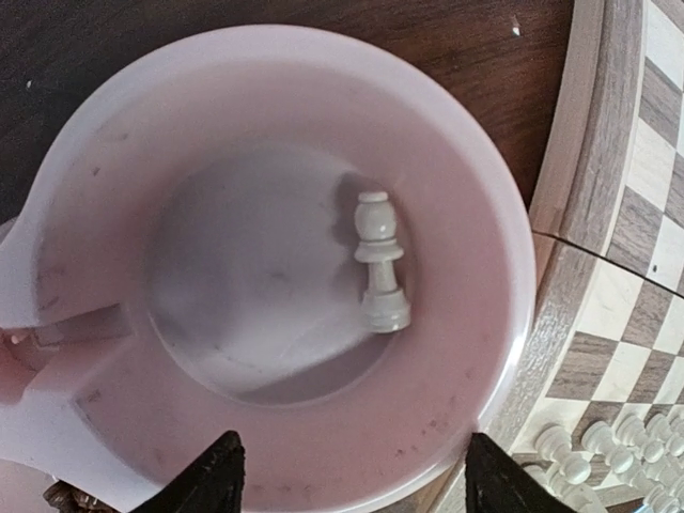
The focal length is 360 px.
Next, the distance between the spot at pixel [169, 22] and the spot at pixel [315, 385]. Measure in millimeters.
Best guess: 144 millimeters.
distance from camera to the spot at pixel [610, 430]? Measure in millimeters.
Close to 128 millimeters.
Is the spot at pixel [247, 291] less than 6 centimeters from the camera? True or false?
False.
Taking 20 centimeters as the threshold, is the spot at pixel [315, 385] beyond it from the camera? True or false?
False.
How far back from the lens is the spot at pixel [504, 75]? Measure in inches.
The depth is 4.6 inches.
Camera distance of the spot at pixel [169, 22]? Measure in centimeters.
About 9.8 centimeters.
